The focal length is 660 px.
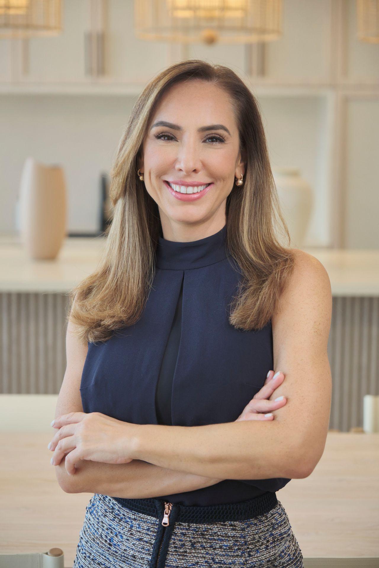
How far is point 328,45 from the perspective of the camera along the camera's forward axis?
4.34m

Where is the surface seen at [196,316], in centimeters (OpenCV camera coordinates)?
(1, 5, 104)

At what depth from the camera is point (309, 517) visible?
1.24 meters

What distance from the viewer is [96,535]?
1.04 meters

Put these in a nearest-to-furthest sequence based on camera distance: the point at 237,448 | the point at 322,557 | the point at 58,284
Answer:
the point at 237,448 → the point at 322,557 → the point at 58,284

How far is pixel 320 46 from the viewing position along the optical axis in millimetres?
4355

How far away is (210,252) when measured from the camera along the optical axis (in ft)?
3.61

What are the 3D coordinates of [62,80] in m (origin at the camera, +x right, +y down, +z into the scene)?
(-0.85, -1.37, 4.43)

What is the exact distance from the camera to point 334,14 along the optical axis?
170 inches

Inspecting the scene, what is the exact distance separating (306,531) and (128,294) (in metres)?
0.54

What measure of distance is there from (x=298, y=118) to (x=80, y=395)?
13.4ft

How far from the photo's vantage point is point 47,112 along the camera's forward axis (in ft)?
16.0

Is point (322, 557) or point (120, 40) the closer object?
point (322, 557)

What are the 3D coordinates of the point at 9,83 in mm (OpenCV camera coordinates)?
(-1217, -1355, 4445)

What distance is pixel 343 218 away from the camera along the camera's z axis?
14.9 feet

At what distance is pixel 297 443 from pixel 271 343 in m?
0.17

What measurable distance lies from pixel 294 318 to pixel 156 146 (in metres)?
0.36

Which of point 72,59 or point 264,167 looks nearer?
point 264,167

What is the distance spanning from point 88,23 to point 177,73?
364 centimetres

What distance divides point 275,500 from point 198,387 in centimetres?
23

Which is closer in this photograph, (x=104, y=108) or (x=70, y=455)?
(x=70, y=455)

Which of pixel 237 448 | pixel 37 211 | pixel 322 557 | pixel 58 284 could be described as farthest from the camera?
pixel 37 211

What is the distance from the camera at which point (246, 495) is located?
997 mm
